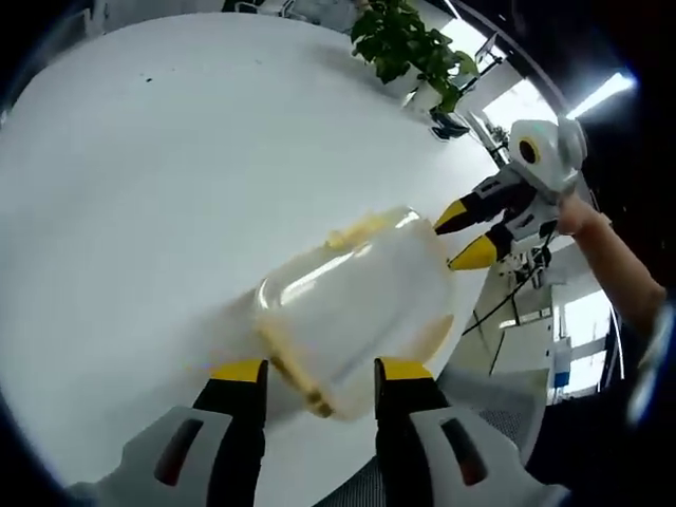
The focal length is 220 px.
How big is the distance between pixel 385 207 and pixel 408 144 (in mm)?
233

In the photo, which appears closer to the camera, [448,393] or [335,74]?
[448,393]

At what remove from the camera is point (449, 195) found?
441 mm

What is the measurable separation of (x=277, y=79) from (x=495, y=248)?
40.9 cm

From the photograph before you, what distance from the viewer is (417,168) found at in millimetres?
401

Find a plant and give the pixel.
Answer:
[407,42]

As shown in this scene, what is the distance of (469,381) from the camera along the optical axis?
0.768 ft

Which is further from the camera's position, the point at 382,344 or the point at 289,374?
the point at 382,344

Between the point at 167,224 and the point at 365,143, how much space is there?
1.027ft

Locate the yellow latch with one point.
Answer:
(299,375)

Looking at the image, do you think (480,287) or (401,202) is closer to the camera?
(401,202)

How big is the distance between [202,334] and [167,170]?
158 millimetres

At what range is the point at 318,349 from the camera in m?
0.176

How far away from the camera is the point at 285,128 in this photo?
0.848 ft

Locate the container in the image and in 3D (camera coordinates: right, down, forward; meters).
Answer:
[354,306], at (0.021, 0.047, 0.203)

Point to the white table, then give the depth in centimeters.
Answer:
[158, 180], 15.8 centimeters

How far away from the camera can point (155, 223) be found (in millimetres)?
148

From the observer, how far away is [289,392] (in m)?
0.162

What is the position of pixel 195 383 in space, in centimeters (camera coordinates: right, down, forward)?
(-10.4, 9.8, 12.7)

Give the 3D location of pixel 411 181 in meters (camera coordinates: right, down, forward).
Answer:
(0.141, -0.133, 0.367)

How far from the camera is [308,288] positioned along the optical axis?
188mm
